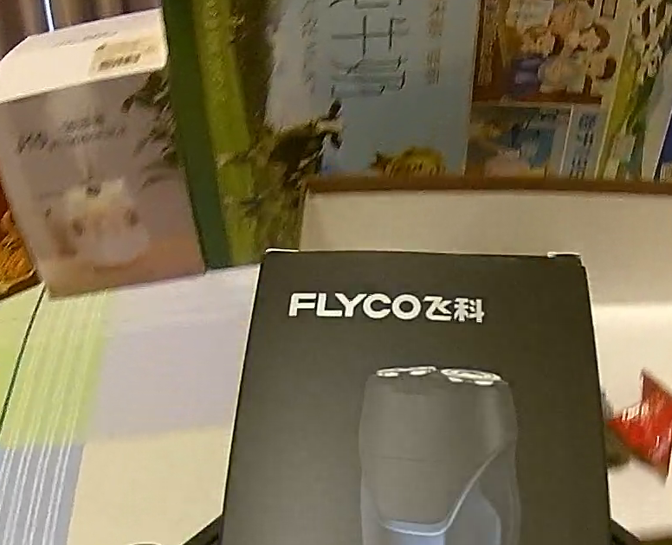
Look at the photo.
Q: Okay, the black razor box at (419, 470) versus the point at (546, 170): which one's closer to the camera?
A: The black razor box at (419, 470)
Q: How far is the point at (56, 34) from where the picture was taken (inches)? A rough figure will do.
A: 18 inches
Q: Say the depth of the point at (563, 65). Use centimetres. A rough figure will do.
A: 47 centimetres
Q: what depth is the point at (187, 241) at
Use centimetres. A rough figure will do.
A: 49 centimetres
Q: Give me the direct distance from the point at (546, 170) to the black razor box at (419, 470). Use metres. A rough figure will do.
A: 0.47 metres
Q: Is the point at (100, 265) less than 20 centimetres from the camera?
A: No
